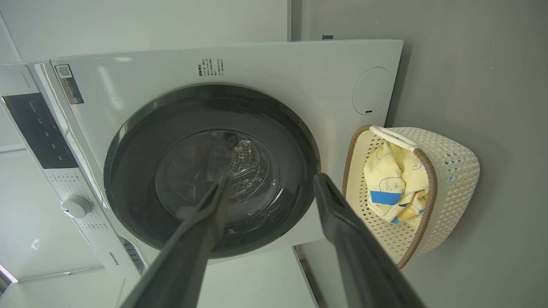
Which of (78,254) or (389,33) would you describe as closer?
(389,33)

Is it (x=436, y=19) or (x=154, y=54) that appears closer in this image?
(x=154, y=54)

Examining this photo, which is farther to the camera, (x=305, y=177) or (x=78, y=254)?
(x=78, y=254)

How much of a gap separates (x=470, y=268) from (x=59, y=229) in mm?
1574

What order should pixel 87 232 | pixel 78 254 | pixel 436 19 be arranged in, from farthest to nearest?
pixel 78 254 > pixel 87 232 > pixel 436 19

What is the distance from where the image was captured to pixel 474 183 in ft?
1.213

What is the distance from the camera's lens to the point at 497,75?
332mm

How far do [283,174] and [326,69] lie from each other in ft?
0.854

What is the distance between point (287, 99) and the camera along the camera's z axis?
0.454m

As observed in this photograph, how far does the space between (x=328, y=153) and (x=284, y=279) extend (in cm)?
110.2

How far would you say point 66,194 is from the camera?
0.433m

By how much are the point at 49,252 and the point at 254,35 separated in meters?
1.498

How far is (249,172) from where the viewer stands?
56.9 centimetres

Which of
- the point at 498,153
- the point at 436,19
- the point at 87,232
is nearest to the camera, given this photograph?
the point at 498,153

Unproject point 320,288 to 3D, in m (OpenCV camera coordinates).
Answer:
(0.292, 0.826, 1.304)

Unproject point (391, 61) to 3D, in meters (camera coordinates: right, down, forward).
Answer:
(0.267, -0.207, 0.477)

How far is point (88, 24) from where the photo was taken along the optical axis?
0.771 meters

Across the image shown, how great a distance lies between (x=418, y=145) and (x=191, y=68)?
42.1cm

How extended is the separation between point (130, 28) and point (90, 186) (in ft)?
2.272

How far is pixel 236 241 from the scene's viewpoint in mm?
594

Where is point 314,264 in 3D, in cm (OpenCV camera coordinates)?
(26.1, 69.9, 135.3)

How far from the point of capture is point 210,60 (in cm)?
38.3

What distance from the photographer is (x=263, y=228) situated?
0.595m
